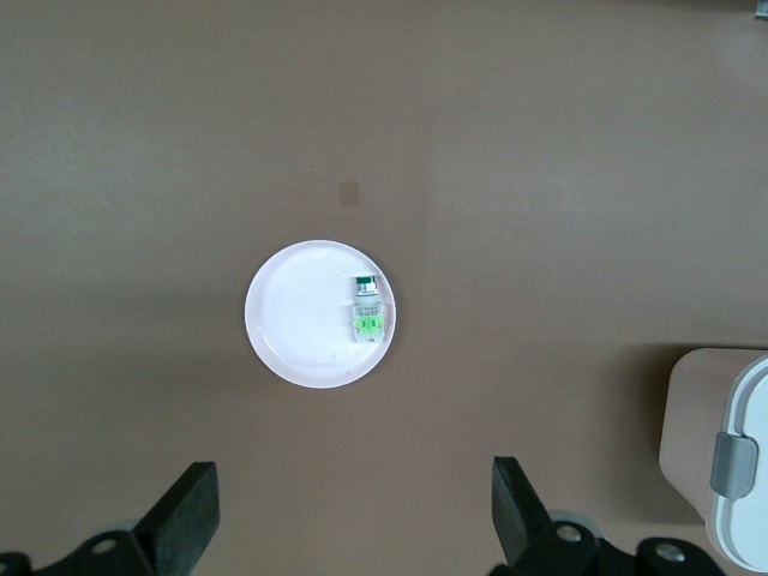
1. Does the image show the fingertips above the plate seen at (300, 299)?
No
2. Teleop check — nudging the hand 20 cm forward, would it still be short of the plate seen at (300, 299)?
Yes
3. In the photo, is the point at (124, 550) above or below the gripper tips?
Below
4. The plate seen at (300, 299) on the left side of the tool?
Yes
